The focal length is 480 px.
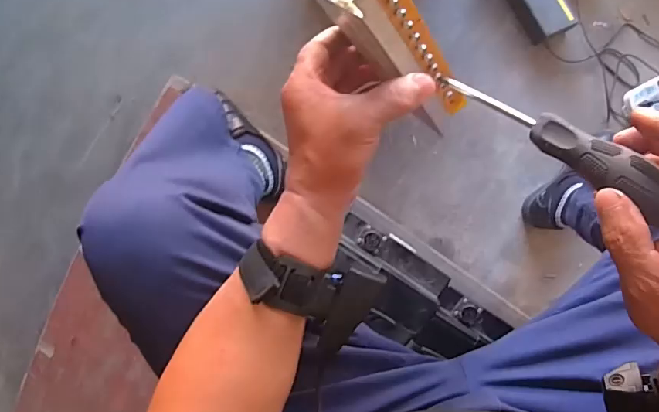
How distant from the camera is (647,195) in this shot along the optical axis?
0.21 metres

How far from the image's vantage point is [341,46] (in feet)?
1.20

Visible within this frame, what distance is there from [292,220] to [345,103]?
87mm

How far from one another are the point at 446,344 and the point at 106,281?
406 millimetres

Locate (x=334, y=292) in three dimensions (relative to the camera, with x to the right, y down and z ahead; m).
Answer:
(0.004, 0.063, 0.345)

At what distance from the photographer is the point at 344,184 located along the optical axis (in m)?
0.33

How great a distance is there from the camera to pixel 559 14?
812mm

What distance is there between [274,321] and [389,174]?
0.65 m

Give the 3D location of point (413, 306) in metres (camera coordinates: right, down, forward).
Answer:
(0.102, 0.123, 0.567)

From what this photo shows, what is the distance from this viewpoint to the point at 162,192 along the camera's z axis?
355mm

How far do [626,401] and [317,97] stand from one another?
30.5cm

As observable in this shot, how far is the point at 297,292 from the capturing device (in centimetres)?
32.6

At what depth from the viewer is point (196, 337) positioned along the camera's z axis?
0.33 meters

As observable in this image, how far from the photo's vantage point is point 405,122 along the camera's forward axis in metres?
0.92

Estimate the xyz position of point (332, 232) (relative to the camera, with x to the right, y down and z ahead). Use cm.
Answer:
(0.2, 1.9, 33.7)

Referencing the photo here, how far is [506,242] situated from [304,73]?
0.72 meters

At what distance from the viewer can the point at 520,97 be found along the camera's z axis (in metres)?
0.90

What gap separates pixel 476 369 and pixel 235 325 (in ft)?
0.85
